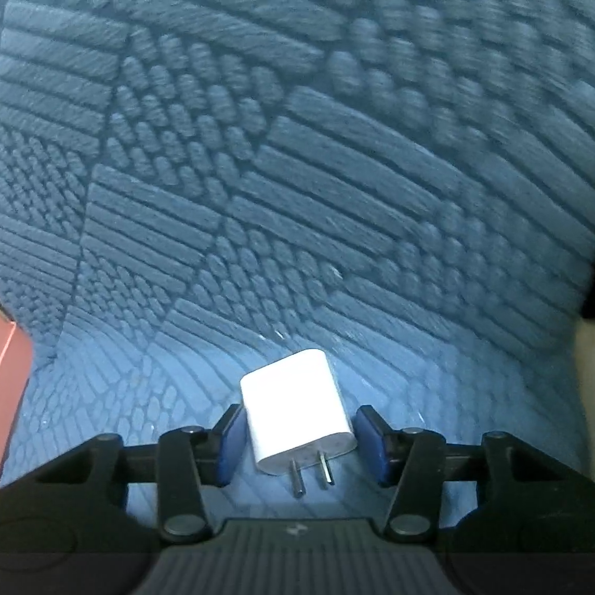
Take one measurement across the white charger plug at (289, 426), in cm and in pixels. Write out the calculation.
Real size ≈ 3.5 cm
Edge pixels: (250, 440), (344, 408)
Size in the image = √((344 − 250)² + (440 − 408)²) = 99 px
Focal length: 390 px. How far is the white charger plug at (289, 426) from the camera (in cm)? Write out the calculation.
Distance = focal length × real size / size in the image = 390 × 3.5 / 99 = 13.8 cm
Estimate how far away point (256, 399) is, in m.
0.136
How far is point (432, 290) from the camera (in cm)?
14.3
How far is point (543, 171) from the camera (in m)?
0.092
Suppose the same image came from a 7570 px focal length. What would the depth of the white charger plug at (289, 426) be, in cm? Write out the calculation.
Distance = focal length × real size / size in the image = 7570 × 3.5 / 99 = 267.6 cm
